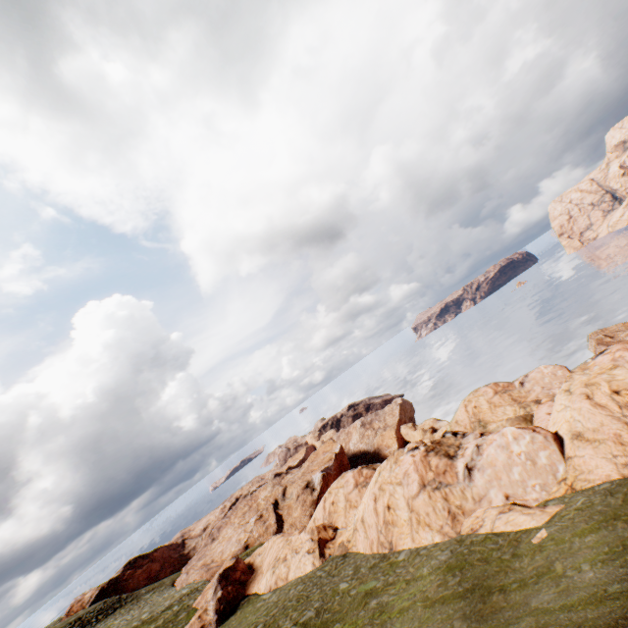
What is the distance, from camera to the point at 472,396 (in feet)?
164

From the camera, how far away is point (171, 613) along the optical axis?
37125 mm

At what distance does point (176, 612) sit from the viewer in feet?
120

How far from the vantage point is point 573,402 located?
874 inches

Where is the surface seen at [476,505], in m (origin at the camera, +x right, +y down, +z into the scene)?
(11.52, 13.61, 22.28)

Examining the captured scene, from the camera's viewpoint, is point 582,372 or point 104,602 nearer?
point 582,372

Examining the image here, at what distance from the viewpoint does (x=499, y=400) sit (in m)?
46.0

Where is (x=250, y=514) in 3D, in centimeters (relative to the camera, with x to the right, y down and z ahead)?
(-1400, 4437, 6944)

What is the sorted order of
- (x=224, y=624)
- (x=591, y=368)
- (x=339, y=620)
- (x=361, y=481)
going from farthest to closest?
1. (x=361, y=481)
2. (x=224, y=624)
3. (x=591, y=368)
4. (x=339, y=620)

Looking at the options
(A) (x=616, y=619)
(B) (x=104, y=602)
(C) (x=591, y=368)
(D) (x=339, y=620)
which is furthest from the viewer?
(B) (x=104, y=602)

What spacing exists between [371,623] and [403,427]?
194 ft

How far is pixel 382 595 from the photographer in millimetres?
18922

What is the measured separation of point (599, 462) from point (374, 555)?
17228 mm

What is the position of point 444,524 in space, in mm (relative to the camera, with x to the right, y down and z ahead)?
(9446, 15292, 22812)

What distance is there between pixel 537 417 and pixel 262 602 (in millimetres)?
33685

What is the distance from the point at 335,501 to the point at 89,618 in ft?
156

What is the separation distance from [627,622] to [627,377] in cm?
1925

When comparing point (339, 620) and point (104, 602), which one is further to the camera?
point (104, 602)

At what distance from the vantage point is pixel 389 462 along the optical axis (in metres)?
29.5

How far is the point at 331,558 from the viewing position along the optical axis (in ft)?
94.9

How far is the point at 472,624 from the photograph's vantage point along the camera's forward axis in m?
11.6

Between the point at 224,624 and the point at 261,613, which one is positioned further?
the point at 224,624

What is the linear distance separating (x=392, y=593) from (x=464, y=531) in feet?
21.7
